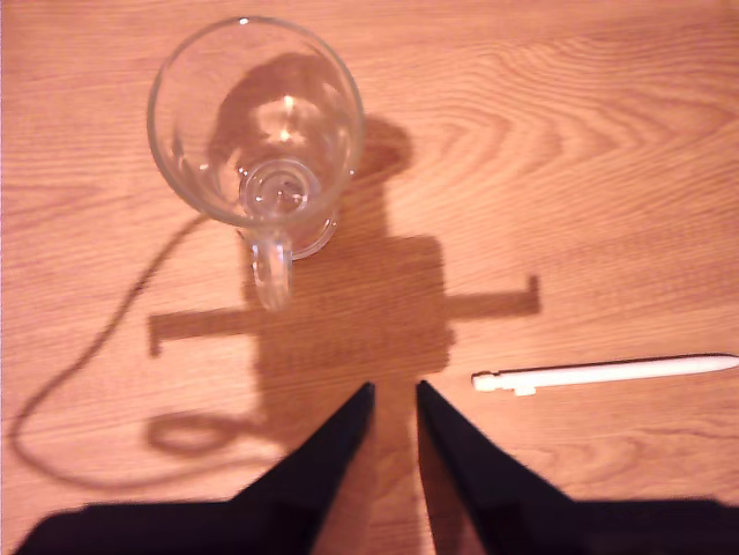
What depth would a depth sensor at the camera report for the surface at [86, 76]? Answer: 25.6 cm
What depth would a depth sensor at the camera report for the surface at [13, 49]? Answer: 25.4 cm
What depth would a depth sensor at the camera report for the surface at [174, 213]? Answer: 25.5 cm
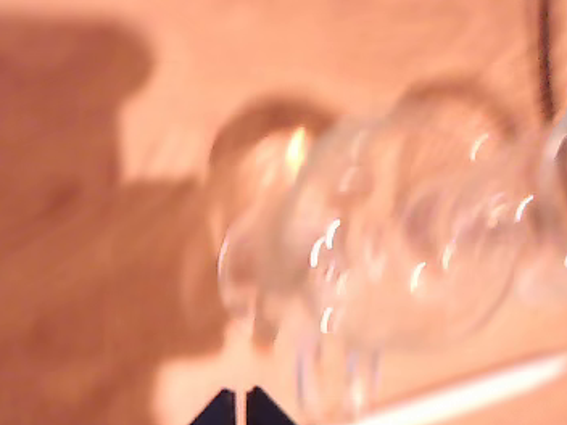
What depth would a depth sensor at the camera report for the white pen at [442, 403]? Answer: 29.9 cm
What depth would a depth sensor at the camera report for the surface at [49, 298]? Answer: 26.4 cm
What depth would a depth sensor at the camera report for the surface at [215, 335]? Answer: 27.8 cm
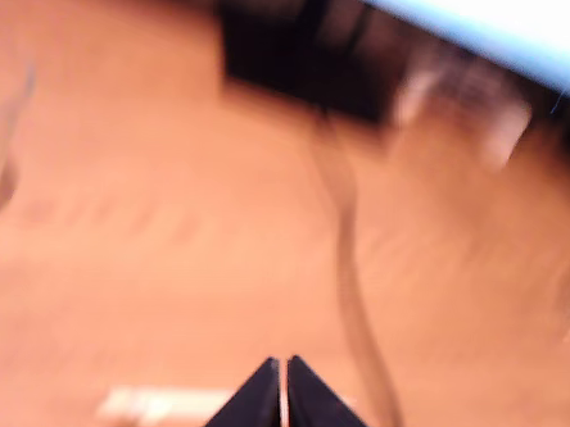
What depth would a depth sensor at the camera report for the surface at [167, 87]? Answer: 45.6 cm
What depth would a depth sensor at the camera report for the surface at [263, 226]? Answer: 41.4 cm
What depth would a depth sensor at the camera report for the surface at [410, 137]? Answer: 60.8 cm
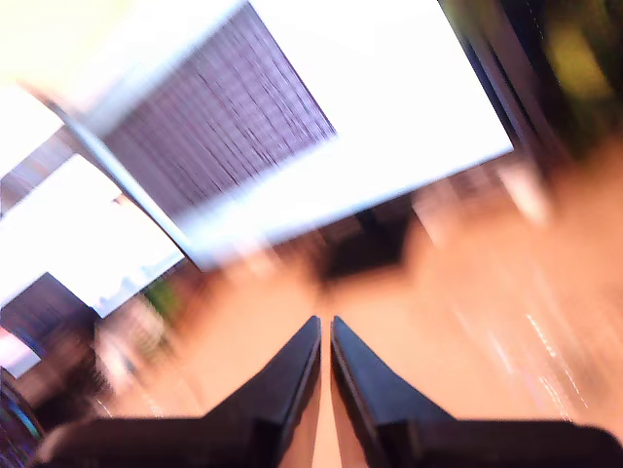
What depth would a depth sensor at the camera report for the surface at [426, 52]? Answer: 38.6 cm
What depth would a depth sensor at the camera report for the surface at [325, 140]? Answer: 49.7 cm
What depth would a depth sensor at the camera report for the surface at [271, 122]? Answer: 49.8 cm
